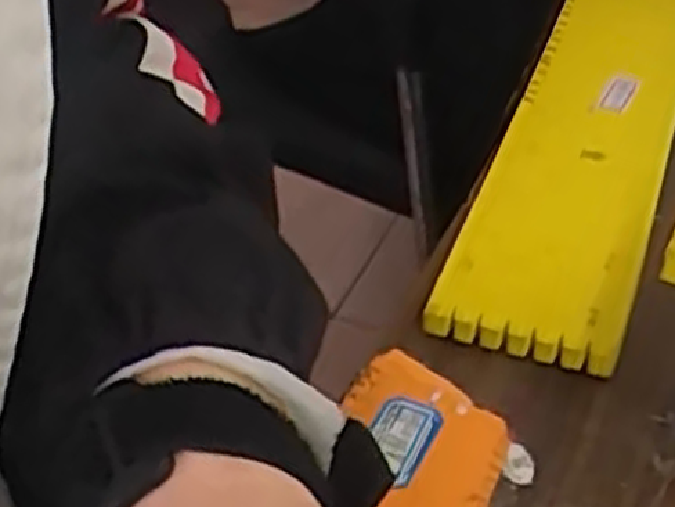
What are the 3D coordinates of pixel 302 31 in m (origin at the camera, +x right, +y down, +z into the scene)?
(-0.030, -0.190, 0.900)

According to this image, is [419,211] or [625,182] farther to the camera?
[419,211]

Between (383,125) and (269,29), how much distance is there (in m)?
0.144

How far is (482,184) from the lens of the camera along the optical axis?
0.508 metres

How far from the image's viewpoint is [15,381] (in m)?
0.251

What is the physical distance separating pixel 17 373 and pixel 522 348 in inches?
9.14

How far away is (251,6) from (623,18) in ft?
1.359

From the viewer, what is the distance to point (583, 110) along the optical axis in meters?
0.544

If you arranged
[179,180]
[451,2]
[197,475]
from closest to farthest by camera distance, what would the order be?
[197,475], [179,180], [451,2]

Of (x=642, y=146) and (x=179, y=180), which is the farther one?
(x=642, y=146)

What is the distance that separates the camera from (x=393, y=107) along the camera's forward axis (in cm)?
86.0

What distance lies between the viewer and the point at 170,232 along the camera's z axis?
0.271 m

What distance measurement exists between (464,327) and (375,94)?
46.4 centimetres

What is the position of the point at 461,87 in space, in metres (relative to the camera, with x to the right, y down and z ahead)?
(0.109, -0.146, 0.920)

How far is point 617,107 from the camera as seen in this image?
1.796ft

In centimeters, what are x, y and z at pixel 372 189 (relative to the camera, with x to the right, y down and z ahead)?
(3.2, -5.7, 93.7)

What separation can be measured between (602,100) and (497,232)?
123 millimetres

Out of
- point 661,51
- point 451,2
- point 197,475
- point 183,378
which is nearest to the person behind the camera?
point 197,475

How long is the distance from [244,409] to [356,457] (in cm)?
3.1

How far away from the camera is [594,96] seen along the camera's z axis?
0.551 metres

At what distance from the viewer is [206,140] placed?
12.23 inches

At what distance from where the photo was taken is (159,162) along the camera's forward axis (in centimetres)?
29.0

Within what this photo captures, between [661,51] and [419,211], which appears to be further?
[419,211]
